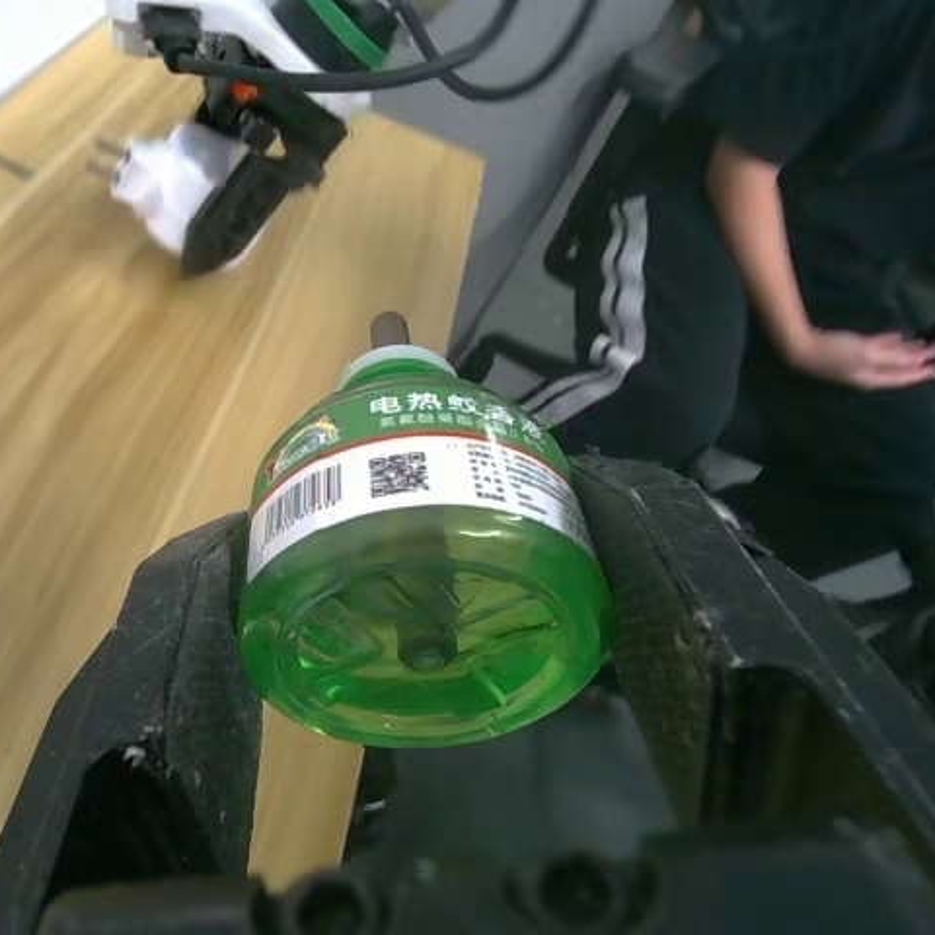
Would moving the gripper rightward in the image take it from the green liquid bottle @ x=410, y=567 toward the heater?
1: yes
2: no
2
Pulled directly away from the camera, would the green liquid bottle @ x=410, y=567 lead the way ahead of the heater?
1: yes
2: no
2
If both were identical tools, which would look smaller to this wrist camera, the green liquid bottle @ x=410, y=567 or the heater?
1: the green liquid bottle
2: the heater
2
Suppose I flip the picture like a mirror. Where does the heater land relative to the green liquid bottle @ x=410, y=567: right or left?
1: left
2: right
2
If a banner gradually covered the image from the bottom up, which of the green liquid bottle @ x=410, y=567 or the heater would be hidden first?
1: the green liquid bottle
2: the heater
1
